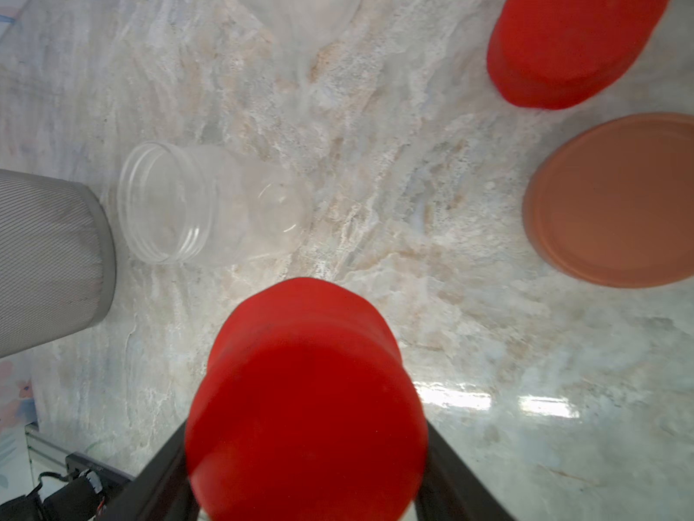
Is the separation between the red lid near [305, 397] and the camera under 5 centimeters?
No
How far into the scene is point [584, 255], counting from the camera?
17.4 centimeters
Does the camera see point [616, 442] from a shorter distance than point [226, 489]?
No
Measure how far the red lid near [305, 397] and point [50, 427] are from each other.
77.8 centimeters
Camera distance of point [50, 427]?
50.8 centimeters
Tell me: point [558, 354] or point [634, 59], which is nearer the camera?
Point [634, 59]
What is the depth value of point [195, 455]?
7.0 centimeters
